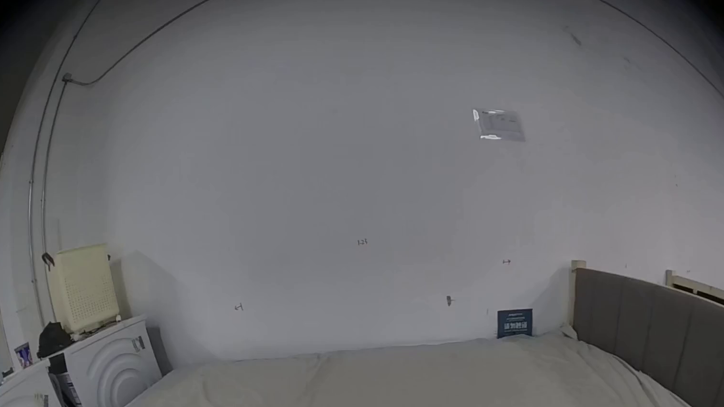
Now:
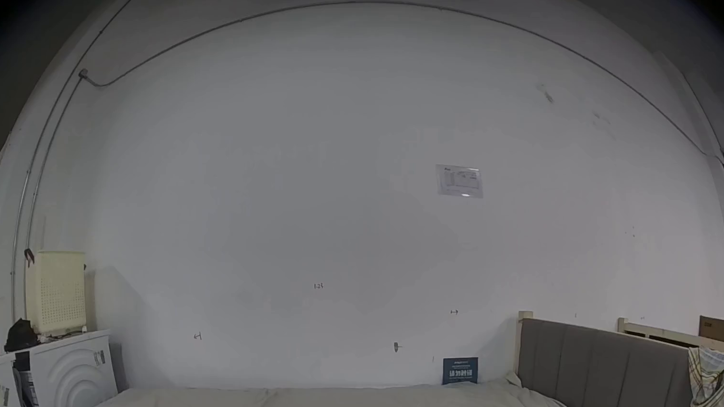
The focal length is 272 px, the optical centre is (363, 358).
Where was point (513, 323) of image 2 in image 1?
[567, 273]
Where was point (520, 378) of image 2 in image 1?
[575, 330]
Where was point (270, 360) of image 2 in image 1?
[318, 324]
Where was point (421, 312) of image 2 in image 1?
[473, 263]
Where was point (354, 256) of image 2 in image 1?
[398, 209]
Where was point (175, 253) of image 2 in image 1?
[203, 226]
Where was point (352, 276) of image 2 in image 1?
[397, 230]
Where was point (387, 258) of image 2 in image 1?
[433, 208]
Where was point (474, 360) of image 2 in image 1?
[529, 312]
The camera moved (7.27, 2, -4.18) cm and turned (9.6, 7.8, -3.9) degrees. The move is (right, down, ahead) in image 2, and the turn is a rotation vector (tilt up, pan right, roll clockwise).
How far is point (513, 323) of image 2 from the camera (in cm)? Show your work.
Same point in image 1: (567, 273)
Lens distortion: too large to triangulate
Depth by eye ≈ 120.0 cm
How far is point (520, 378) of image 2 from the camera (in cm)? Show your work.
Same point in image 1: (575, 330)
Lens distortion: too large to triangulate
Depth by eye ≈ 110.5 cm
